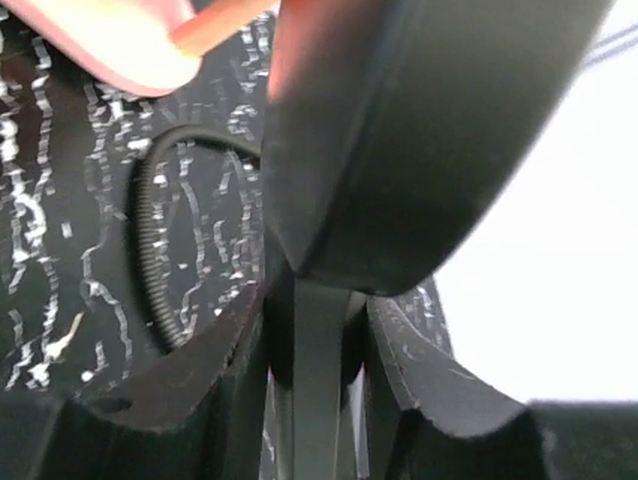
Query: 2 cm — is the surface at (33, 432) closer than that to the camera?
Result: no
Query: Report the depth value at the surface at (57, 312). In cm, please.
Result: 35.5 cm
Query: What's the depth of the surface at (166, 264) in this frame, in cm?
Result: 44.8 cm
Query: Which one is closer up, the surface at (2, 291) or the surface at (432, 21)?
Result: the surface at (432, 21)
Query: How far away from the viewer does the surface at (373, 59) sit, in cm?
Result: 7.8 cm
